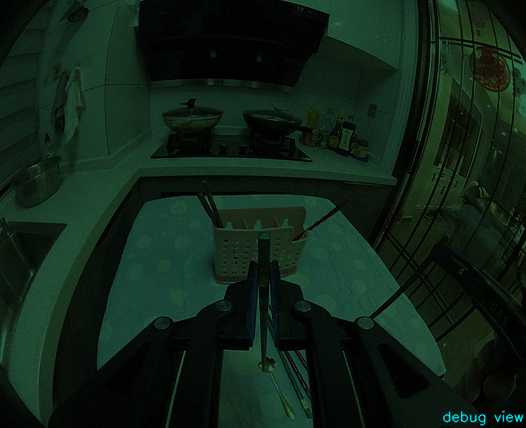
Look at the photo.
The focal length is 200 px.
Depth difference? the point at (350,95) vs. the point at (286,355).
Approximately 0.95 m.
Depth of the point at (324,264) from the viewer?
Maybe 0.47 m.
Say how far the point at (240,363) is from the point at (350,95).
Straight line: 1.63 m.
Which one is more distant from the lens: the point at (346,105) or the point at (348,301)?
That's the point at (346,105).
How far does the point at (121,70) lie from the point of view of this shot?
Roughly 0.54 m from the viewpoint.
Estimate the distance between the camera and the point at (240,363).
Roughly 0.26 m from the viewpoint.
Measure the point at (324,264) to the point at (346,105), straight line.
It comes to 1.32 m.
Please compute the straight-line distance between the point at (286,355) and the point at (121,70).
Just about 1.11 m.
